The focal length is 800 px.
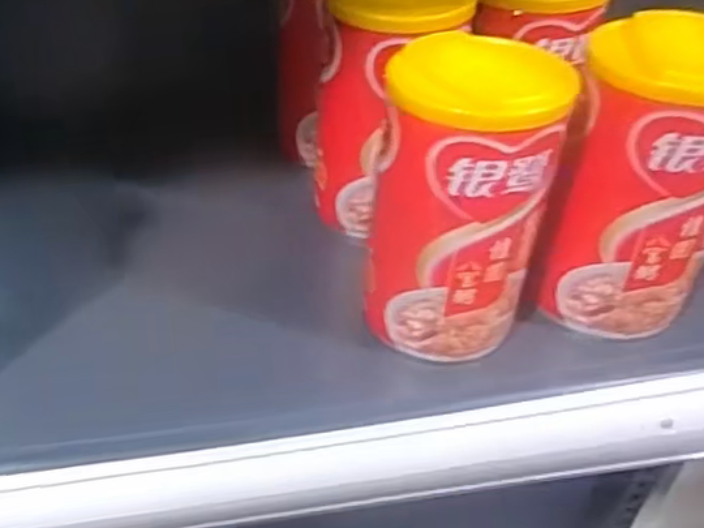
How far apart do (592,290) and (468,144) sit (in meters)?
0.107

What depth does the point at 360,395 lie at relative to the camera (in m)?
0.394

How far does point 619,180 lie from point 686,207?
0.026 metres

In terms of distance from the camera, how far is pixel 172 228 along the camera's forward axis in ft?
1.411

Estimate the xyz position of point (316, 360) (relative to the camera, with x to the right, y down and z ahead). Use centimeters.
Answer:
(-1.9, 4.7, 39.8)

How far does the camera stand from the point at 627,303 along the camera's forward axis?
0.364m

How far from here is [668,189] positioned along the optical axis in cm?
33.0

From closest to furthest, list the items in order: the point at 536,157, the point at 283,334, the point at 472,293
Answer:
the point at 536,157 < the point at 472,293 < the point at 283,334

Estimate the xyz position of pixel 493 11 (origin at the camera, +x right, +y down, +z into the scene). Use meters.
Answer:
(0.060, -0.113, 0.377)

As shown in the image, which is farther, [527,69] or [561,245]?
[561,245]

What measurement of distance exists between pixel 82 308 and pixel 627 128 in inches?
9.89

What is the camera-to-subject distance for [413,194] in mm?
317

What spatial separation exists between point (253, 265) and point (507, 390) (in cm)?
13.9

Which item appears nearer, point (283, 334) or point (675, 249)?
point (675, 249)

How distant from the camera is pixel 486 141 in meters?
0.291

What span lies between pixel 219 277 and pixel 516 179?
174 millimetres

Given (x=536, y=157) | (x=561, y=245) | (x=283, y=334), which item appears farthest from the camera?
(x=283, y=334)

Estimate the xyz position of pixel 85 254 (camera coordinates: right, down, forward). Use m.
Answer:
(-0.141, -0.005, 0.402)

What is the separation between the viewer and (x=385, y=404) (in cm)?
39.2

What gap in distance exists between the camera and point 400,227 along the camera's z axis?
329 mm

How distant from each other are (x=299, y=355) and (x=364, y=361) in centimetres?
3.2

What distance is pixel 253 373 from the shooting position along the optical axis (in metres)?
0.398

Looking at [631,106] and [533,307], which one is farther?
[533,307]
